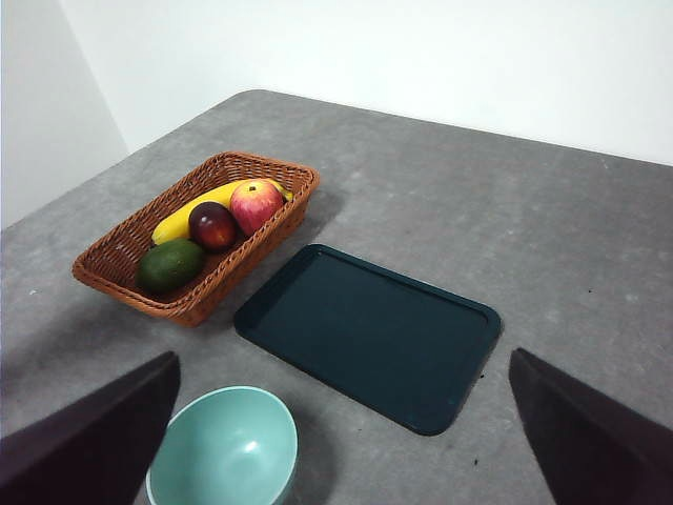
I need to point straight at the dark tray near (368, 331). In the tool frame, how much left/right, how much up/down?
right: 0.03 meters, then down: 0.19 meters
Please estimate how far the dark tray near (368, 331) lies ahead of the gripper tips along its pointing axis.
roughly 0.34 meters
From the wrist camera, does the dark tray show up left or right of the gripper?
right
